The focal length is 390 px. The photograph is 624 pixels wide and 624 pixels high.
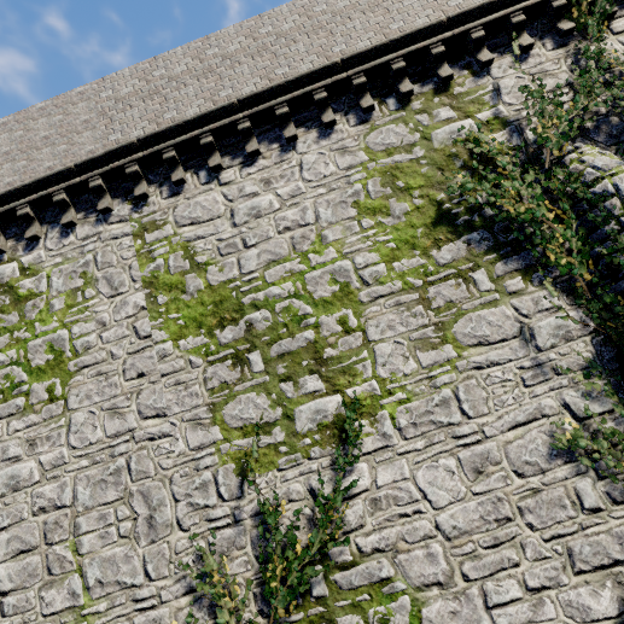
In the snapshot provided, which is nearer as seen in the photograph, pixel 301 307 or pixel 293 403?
pixel 293 403

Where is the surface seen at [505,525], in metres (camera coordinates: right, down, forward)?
(3.39, 3.75, 6.60)

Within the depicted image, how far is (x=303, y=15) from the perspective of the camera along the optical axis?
33.3ft

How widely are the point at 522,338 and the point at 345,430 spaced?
389cm

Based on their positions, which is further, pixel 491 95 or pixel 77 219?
pixel 77 219

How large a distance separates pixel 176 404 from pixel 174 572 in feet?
10.3

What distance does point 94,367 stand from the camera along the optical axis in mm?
8823

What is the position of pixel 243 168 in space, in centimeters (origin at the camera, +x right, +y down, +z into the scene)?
(-170, -355, 971)

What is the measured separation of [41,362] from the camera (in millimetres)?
9089

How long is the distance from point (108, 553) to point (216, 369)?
4.08m

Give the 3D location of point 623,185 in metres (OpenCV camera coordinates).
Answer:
(6.03, -2.44, 7.36)

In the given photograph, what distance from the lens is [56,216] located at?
1026 cm

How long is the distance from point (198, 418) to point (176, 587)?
121 inches

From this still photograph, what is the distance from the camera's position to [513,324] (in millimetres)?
7554

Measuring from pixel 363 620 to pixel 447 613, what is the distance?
142cm

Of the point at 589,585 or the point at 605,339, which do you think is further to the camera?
the point at 605,339

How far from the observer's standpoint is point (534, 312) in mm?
7551

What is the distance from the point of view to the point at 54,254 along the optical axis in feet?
32.6

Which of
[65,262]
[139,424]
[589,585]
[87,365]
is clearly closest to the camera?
[589,585]

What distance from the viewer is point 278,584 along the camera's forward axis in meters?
6.79

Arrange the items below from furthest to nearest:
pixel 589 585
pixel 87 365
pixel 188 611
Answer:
pixel 87 365
pixel 188 611
pixel 589 585

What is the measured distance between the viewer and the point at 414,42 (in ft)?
31.0

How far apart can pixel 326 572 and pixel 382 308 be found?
5084 millimetres
